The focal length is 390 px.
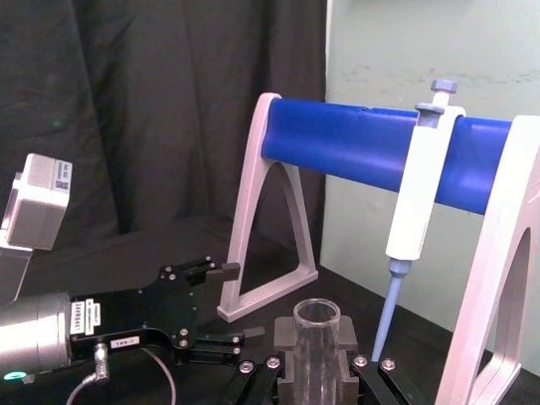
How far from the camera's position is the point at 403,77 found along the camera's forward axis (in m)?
0.757

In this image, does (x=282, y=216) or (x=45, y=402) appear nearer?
(x=45, y=402)

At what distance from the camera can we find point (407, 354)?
0.443m

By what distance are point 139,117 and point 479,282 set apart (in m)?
0.633

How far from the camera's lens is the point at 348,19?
2.681ft

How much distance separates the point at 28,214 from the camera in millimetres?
214

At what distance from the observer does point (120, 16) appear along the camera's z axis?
0.655m

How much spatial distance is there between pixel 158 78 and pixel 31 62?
0.665 ft

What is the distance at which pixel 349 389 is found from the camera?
13.0 centimetres

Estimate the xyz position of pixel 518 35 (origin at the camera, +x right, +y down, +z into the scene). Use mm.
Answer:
(387, -260, 590)

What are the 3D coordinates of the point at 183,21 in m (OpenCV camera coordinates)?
(-0.155, -0.324, 0.704)

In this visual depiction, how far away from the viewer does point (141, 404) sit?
0.383 meters

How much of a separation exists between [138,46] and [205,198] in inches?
12.87

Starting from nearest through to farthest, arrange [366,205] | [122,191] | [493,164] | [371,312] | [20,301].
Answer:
[493,164]
[20,301]
[371,312]
[122,191]
[366,205]

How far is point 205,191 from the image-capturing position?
852 mm

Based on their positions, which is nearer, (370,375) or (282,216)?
(370,375)

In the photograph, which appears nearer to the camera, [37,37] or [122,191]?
[37,37]

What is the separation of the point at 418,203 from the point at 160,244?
54.0 cm

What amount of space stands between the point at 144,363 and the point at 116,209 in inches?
15.36

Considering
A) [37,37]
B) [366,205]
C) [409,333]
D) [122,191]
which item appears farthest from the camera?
[366,205]

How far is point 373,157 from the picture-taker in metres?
0.352

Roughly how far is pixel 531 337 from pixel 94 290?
0.760m

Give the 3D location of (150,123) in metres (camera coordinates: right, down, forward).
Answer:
(-0.223, -0.147, 0.740)
